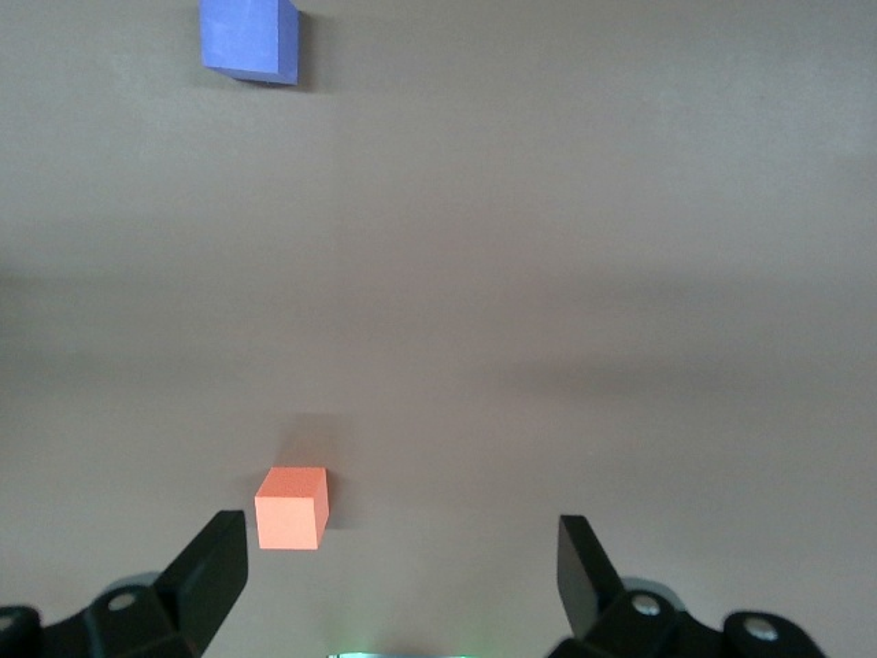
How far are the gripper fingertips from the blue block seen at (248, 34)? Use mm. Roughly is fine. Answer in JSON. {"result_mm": 401}
